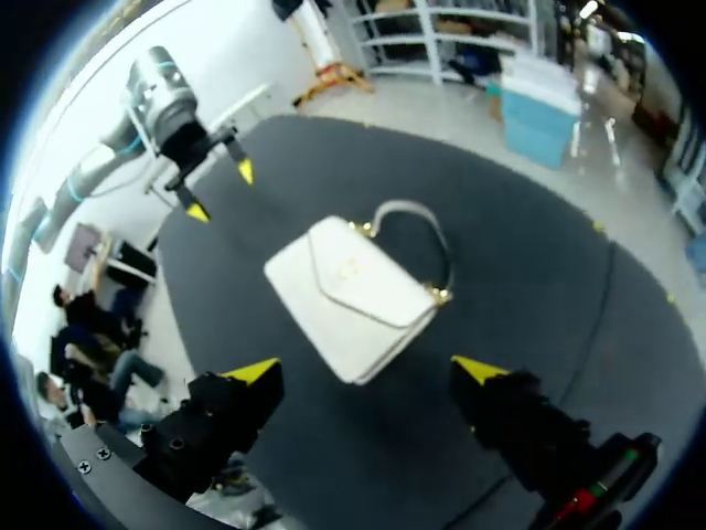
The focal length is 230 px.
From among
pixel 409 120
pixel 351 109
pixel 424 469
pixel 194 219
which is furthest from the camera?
pixel 351 109

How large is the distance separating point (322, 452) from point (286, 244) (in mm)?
342

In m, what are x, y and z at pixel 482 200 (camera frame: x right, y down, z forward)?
(0.198, -0.123, 0.341)

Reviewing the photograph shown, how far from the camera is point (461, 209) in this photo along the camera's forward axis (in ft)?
1.13

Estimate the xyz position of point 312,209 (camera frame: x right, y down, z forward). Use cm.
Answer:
(-9.7, -12.4, 42.7)

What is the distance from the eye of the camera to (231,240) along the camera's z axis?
460mm

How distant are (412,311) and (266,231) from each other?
339 mm

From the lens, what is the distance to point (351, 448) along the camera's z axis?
9.29 inches

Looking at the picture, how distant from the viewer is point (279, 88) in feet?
6.41

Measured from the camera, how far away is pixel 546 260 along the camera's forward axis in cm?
27.1

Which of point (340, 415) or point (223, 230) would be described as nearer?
point (340, 415)

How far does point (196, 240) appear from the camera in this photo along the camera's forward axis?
511 mm

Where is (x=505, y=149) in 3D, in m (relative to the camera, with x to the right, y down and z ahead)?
(1.079, -0.949, 1.358)

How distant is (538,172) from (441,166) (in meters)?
1.45

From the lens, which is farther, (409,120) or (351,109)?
(351,109)

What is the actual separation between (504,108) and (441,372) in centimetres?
167.8

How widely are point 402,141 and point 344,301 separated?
15.57 inches

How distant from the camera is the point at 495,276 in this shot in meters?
0.29

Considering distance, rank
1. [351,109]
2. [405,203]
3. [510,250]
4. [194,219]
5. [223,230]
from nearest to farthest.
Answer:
[510,250]
[405,203]
[223,230]
[194,219]
[351,109]

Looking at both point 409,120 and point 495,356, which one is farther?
point 409,120

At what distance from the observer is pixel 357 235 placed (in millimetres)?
307

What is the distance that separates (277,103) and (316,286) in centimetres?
284.6

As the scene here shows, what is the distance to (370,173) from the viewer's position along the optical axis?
431 mm
